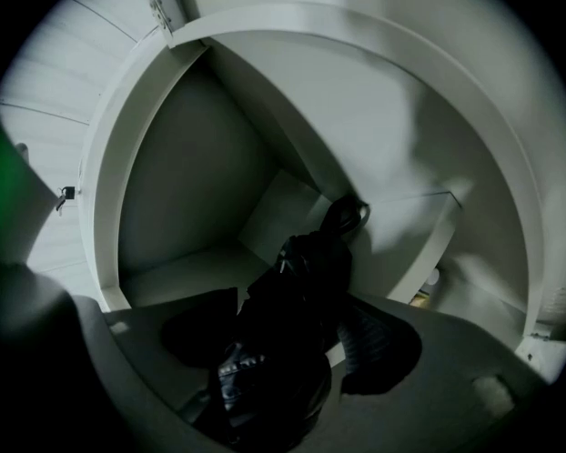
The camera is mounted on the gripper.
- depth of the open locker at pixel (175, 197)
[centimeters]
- Somewhere near 14.8 centimeters.
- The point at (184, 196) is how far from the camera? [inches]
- The depth is 6.4 inches.
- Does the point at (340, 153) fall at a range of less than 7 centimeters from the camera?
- No.
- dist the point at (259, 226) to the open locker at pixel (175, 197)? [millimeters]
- approx 285 millimeters
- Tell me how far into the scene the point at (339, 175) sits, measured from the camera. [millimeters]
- It's 178 millimeters away.
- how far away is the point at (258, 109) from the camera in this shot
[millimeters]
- It's about 125 millimeters away.
